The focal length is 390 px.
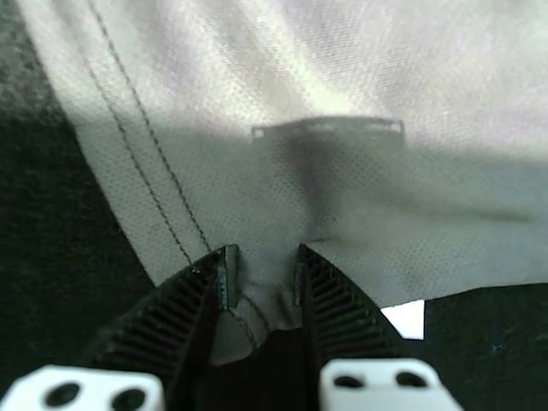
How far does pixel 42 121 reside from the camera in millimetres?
119

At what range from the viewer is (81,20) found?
0.367 feet

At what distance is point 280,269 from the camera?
5.35 inches

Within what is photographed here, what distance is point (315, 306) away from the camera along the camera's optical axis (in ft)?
0.329

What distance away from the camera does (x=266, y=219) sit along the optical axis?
0.131m

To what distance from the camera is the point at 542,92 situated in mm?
125

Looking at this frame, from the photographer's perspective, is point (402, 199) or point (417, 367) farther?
point (402, 199)

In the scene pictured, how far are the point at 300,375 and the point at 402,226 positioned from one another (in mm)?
71

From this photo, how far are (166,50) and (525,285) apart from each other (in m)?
0.151

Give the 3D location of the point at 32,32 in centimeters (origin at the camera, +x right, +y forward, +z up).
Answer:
(-6.6, 11.1, 4.8)

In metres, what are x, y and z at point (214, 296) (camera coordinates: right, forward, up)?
(-0.015, 0.116, -0.029)

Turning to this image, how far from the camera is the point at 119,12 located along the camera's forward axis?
0.114 m

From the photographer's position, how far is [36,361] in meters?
0.151

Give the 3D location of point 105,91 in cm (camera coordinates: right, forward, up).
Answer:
(-4.7, 11.7, 3.2)

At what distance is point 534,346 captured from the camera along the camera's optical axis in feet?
0.515

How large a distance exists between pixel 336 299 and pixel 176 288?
0.043m

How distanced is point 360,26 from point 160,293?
0.097 m

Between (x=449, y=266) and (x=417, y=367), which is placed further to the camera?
(x=449, y=266)

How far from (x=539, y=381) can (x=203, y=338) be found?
5.95 inches

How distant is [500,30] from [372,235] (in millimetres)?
77
